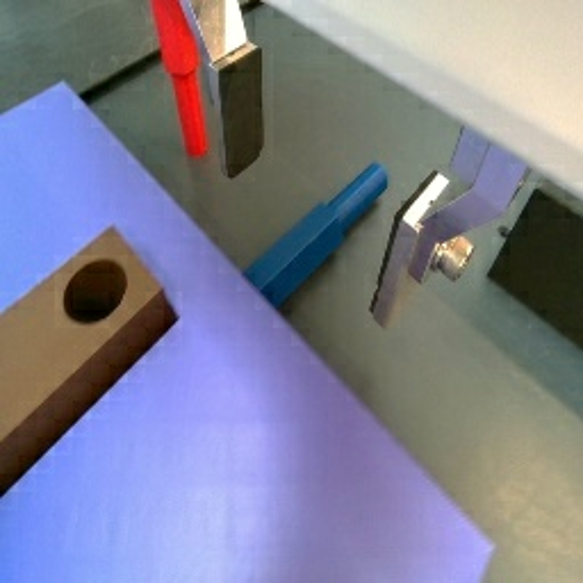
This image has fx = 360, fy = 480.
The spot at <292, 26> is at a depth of 32.0 cm.
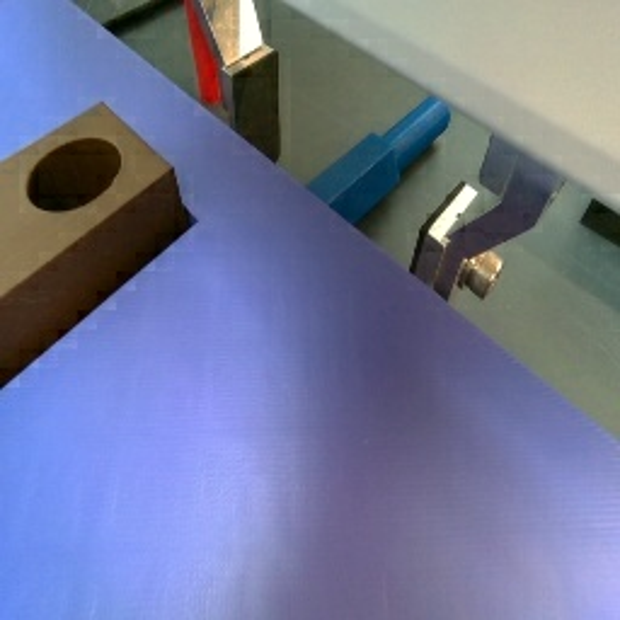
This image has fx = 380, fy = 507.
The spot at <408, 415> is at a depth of 6.5 cm.
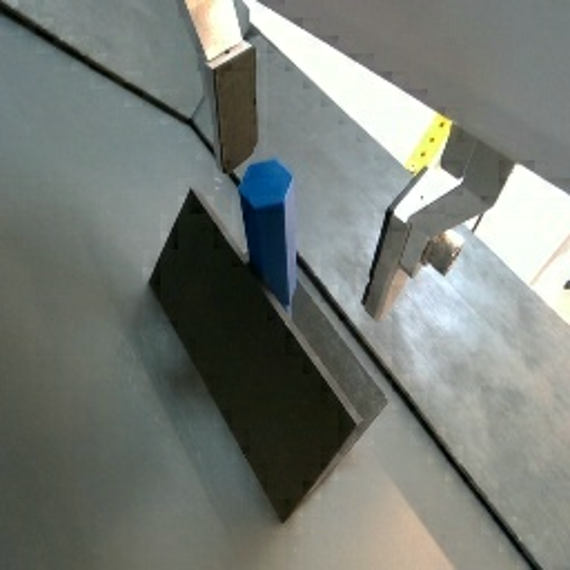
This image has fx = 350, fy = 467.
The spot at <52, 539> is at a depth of 9.2 cm.
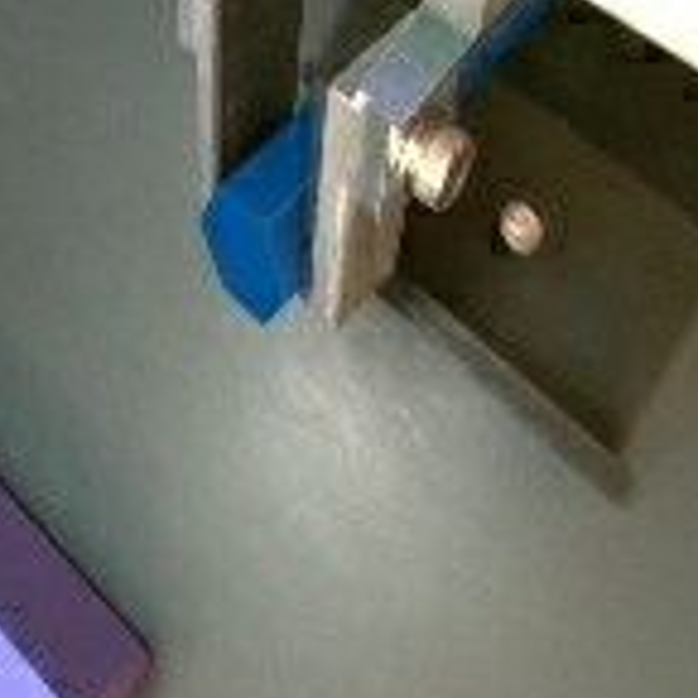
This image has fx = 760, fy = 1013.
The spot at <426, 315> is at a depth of 18.6 cm.
